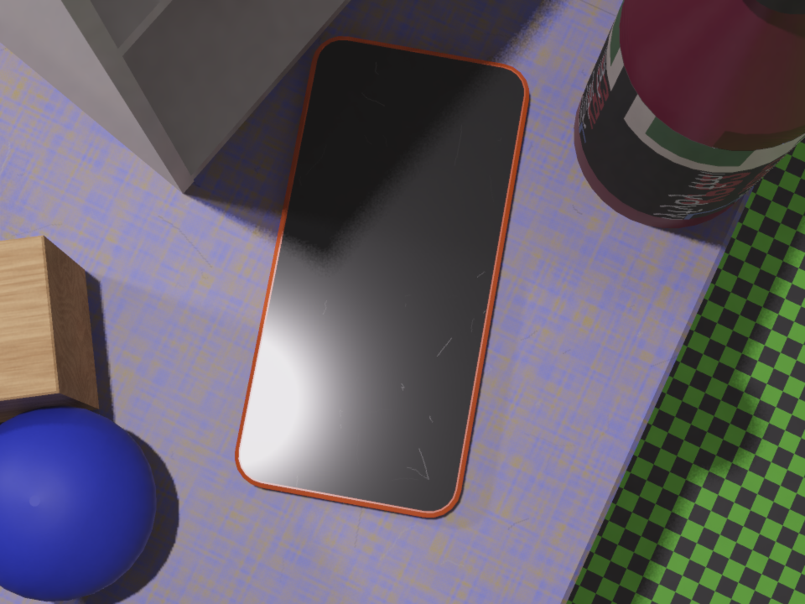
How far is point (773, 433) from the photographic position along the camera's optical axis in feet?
4.22

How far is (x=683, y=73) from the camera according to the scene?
38.1 centimetres

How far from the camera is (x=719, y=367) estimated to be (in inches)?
50.95

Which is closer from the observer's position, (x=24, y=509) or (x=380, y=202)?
(x=24, y=509)

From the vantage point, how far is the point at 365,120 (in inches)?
19.89

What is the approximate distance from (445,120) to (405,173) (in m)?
0.02

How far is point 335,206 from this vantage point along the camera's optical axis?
0.50 m

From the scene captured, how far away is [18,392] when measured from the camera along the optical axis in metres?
0.44

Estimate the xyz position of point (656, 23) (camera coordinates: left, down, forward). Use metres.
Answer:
(-0.066, -0.073, 0.382)

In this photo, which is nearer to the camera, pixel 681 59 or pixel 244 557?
pixel 681 59

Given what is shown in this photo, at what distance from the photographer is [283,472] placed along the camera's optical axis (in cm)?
48.7

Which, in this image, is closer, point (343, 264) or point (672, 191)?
point (672, 191)

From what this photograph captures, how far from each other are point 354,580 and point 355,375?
0.224 ft

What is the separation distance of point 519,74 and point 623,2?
0.10m

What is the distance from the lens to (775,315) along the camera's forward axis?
4.270ft

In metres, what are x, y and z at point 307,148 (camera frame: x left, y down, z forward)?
(0.033, -0.053, 0.504)

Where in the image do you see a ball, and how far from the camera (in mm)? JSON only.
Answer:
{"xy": [70, 502], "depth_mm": 434}
